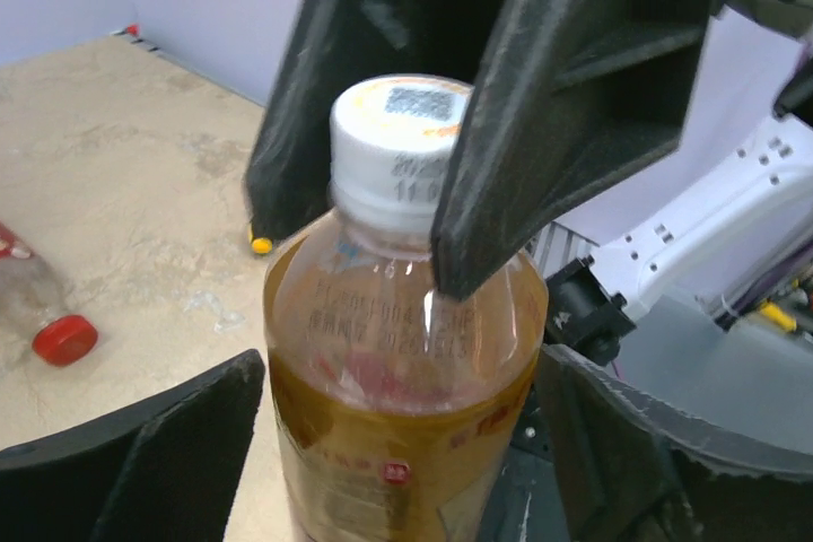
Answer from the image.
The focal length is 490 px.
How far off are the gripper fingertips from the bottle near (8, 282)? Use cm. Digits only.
39.2

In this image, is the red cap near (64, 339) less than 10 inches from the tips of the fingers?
no

